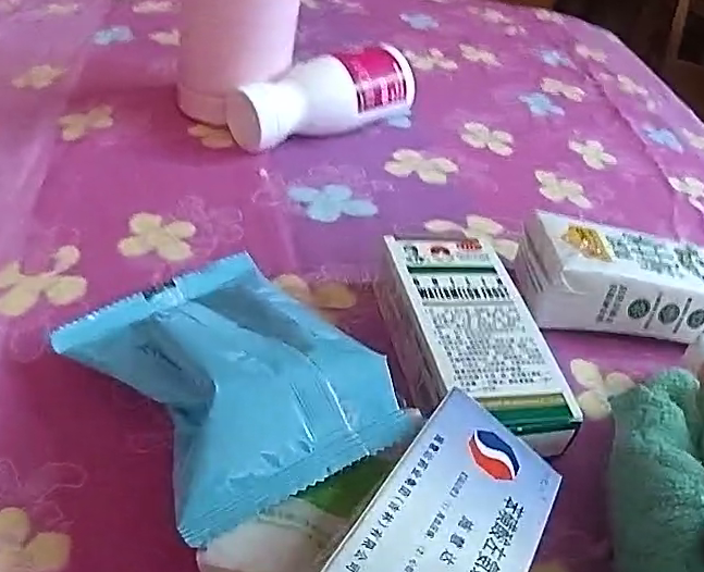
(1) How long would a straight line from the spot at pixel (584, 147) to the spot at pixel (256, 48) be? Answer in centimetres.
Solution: 24.1 cm
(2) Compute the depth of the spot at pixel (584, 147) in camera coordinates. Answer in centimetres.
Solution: 46.0 cm
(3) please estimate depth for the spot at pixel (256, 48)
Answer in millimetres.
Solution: 363 mm
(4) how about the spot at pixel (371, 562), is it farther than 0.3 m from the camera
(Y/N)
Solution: N
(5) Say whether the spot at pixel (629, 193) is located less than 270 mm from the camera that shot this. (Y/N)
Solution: N
